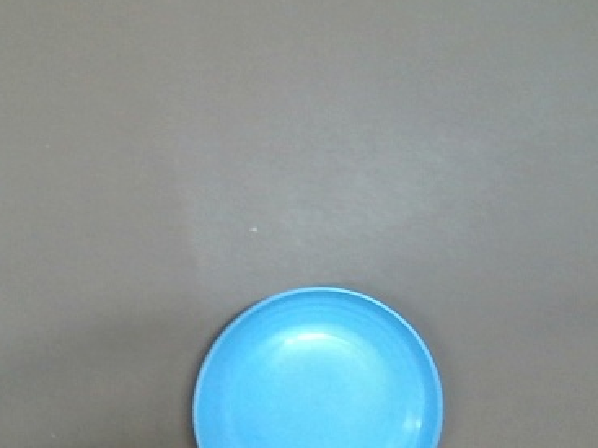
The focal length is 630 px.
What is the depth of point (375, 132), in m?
0.507
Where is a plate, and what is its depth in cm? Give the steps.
Position in the image: (321, 408)
Edge pixels: (197, 434), (441, 385)
Size in the image = √((441 - 197)² + (434 - 385)²) = 249 px
True size ≈ 19.9 cm
Depth = focal length × true size / size in the image = 630 × 19.9 / 249 = 50.3 cm
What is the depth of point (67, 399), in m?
0.509
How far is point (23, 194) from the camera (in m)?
0.493
